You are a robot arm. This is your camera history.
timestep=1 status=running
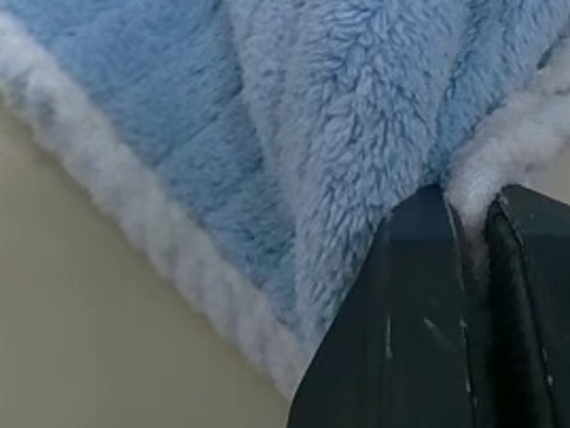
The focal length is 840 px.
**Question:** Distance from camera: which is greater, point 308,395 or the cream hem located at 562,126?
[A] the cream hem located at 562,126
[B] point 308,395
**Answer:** [A]

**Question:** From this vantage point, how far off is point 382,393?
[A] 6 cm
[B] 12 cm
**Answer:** [A]

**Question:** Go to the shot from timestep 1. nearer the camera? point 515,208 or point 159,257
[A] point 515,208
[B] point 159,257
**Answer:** [A]

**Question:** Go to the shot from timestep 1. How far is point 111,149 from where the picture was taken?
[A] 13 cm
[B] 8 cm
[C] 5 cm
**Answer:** [A]

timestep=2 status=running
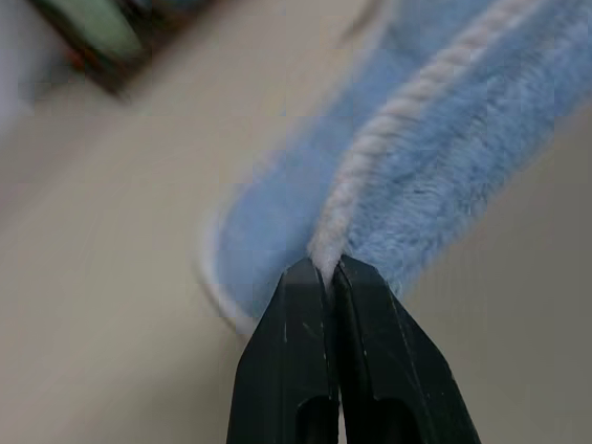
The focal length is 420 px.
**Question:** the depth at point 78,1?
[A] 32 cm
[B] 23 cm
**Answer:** [A]

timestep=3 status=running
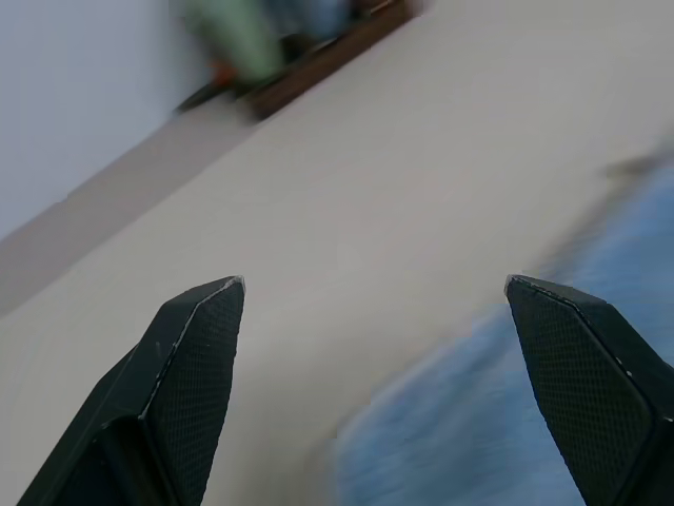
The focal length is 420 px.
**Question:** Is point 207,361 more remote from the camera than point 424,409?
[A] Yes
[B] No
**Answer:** [B]

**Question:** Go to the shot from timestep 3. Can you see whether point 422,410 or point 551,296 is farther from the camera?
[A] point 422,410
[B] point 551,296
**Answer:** [A]

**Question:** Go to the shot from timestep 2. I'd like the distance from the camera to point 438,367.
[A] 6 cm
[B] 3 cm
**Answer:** [A]

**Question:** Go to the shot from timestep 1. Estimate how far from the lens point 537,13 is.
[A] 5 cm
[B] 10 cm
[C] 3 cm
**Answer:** [B]

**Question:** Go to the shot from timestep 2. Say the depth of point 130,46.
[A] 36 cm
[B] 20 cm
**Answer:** [A]

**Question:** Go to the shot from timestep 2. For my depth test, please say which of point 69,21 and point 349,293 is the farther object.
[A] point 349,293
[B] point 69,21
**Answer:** [B]

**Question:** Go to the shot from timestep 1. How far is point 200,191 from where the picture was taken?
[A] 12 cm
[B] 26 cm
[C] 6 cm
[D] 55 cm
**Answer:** [A]

